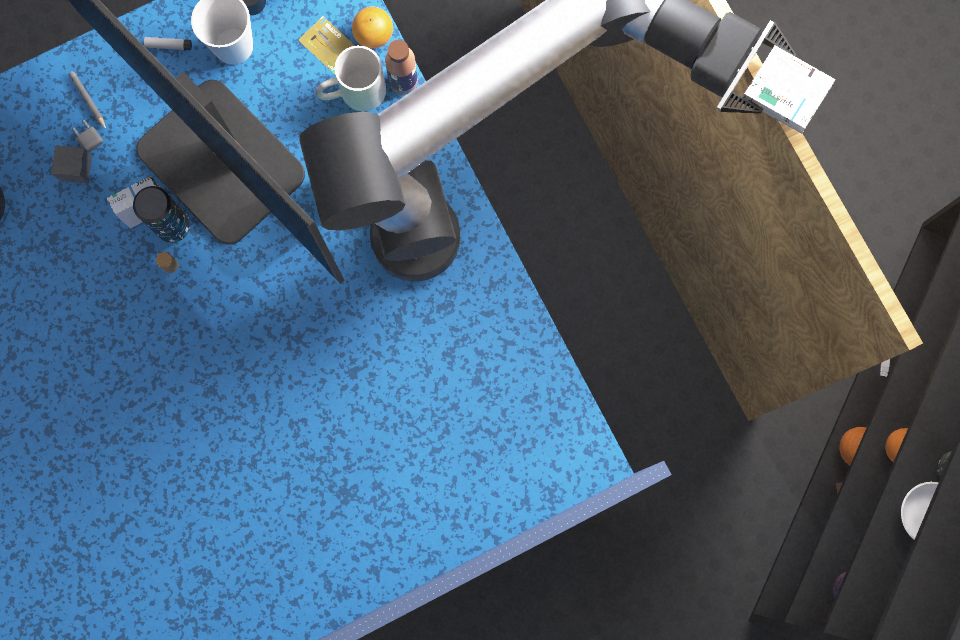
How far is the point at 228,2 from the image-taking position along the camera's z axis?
6.391 ft

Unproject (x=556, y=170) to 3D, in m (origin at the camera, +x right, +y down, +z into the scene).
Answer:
(0.162, -0.316, 2.792)

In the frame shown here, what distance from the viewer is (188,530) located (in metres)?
1.903

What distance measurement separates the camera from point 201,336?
76.73 inches

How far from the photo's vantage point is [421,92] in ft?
5.194

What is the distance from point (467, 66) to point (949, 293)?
1.257 metres

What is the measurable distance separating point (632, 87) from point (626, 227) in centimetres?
49.3

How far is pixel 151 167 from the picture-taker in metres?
1.981

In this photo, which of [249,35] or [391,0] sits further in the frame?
[391,0]

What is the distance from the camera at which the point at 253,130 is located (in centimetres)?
199.0

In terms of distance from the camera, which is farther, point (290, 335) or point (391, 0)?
point (391, 0)

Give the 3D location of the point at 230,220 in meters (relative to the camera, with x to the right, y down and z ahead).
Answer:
(-0.371, -0.148, 1.968)

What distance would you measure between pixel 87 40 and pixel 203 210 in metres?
0.330

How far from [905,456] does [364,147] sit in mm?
1110

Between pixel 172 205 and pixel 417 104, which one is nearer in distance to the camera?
pixel 417 104

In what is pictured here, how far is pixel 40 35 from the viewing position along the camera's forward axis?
9.319 ft

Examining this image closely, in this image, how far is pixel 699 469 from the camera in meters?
2.689
